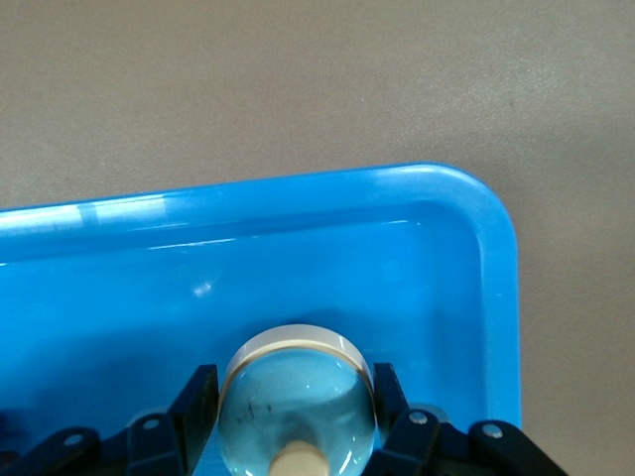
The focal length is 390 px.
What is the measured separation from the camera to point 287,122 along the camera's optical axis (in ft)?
0.55

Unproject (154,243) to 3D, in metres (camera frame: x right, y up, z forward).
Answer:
(-0.073, -0.002, 0.168)

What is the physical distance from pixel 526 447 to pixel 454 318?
0.234 ft

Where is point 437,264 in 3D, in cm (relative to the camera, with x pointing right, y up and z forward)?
(5.2, -1.1, 16.9)

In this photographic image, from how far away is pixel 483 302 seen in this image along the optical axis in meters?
0.15

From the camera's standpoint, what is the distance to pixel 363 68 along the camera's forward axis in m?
0.16

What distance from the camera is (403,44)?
6.31 inches

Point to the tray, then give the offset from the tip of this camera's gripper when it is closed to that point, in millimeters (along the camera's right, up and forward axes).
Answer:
(298,257), offset (1, 52, 9)

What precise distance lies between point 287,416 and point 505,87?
0.515 ft

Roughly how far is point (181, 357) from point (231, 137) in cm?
10.6

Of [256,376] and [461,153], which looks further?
[461,153]

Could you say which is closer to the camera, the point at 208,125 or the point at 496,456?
the point at 496,456

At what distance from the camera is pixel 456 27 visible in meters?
0.16

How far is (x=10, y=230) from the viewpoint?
0.14m

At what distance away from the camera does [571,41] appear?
159mm

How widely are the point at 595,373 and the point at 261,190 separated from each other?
18.1cm

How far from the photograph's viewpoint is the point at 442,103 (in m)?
0.16

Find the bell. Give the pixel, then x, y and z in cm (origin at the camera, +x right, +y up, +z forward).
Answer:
(296, 407), at (-0.8, -5.5, 12.6)
